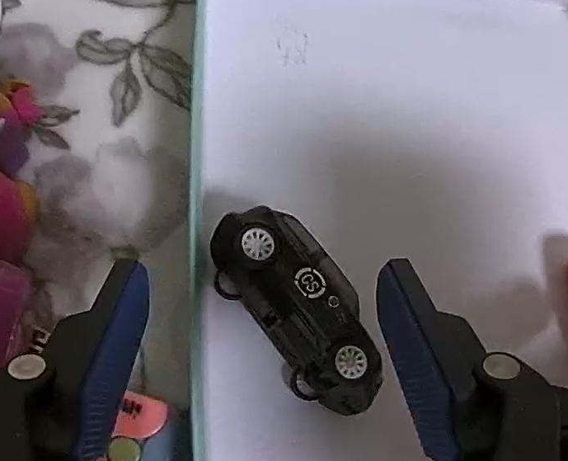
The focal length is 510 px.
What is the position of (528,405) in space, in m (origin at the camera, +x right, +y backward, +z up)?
(0.039, -0.072, -0.029)

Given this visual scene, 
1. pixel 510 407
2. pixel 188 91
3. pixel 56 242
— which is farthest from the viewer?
pixel 188 91

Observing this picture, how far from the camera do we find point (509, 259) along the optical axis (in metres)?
0.19

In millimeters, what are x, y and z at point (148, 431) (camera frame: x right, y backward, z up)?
(-40, -142, -62)

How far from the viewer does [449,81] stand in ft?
0.71

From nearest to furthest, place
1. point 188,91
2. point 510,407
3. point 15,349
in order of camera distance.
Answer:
point 510,407
point 15,349
point 188,91

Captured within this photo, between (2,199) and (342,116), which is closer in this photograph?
(2,199)

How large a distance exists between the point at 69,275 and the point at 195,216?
57 millimetres

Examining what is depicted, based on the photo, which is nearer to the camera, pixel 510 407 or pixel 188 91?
pixel 510 407

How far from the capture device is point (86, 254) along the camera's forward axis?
17.5 cm

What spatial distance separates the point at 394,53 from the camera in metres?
0.22

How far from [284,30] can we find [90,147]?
9.9cm

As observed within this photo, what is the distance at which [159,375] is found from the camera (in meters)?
0.17

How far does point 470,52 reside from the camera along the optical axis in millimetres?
223

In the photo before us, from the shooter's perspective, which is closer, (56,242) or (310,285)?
(310,285)

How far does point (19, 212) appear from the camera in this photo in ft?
0.51

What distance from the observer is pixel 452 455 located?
0.07 m

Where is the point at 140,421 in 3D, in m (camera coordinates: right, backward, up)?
(-0.042, -0.142, -0.059)

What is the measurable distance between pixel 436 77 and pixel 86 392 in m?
0.20

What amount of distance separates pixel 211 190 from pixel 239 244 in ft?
0.15

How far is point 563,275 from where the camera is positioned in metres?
0.19
